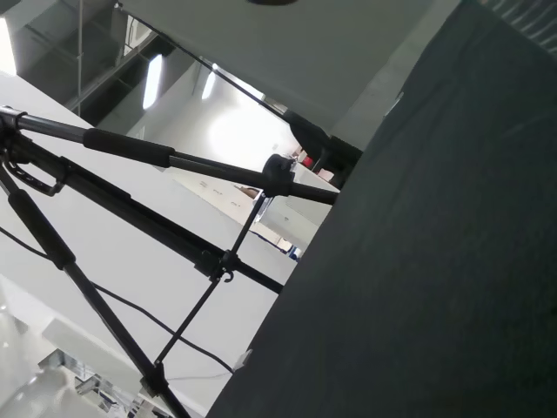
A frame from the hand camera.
camera to point x=522, y=339 distance pls
I need it in millimetres. Number only.
139
what depth is point x=520, y=382 at
I need it in millimetres. Number only.
129
For this image, determine the depth of point x=272, y=181. I need it in millimetres. Number only.
716
Where along the depth axis is point x=432, y=274, counting from the camera (millimetres)? Number only.
224
